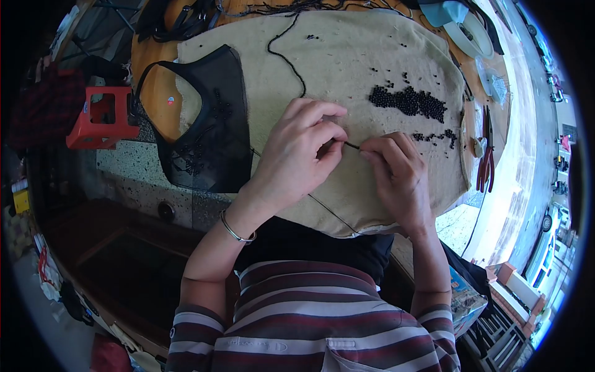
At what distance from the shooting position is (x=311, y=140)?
0.174 metres

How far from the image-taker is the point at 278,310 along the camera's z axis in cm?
18.3

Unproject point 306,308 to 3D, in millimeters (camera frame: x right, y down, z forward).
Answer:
(16, 140, 186)

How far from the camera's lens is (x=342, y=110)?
0.679ft

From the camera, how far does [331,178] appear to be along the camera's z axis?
0.801 feet

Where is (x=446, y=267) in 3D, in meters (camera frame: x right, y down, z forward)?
(0.259, 0.136, 0.221)

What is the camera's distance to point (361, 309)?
7.33 inches

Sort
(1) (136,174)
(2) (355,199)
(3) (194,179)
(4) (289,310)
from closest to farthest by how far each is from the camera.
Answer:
1. (4) (289,310)
2. (3) (194,179)
3. (2) (355,199)
4. (1) (136,174)

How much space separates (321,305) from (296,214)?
0.407 ft

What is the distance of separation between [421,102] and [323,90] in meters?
0.151

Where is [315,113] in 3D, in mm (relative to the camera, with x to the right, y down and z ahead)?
(23, -75, 183)

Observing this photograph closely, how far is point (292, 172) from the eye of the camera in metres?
0.183

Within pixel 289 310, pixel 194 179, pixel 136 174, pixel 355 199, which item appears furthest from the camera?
pixel 136 174

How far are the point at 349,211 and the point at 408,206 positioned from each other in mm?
84

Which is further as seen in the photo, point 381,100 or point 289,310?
point 381,100

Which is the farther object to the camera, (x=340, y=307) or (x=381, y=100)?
(x=381, y=100)

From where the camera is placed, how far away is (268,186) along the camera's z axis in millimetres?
191

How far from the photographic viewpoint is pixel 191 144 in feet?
0.686

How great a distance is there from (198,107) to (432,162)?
1.140 feet

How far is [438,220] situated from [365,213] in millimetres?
1241

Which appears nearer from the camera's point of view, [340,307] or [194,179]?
[340,307]

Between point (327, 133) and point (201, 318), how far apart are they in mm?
270

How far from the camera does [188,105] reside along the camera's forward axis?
0.687 ft
